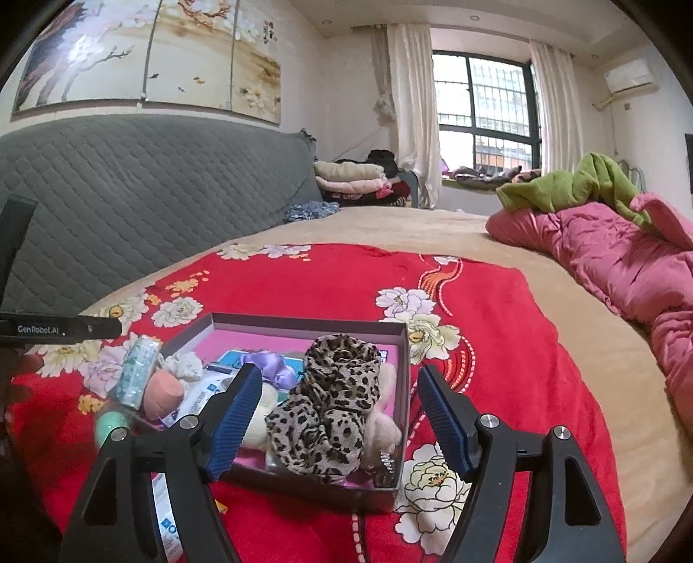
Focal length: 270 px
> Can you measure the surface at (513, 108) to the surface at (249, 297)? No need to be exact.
392 centimetres
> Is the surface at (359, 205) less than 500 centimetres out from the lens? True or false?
True
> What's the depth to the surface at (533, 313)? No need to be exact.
38 centimetres
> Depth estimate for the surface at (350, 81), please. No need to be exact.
221 centimetres
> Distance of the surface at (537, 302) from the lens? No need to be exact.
42 centimetres
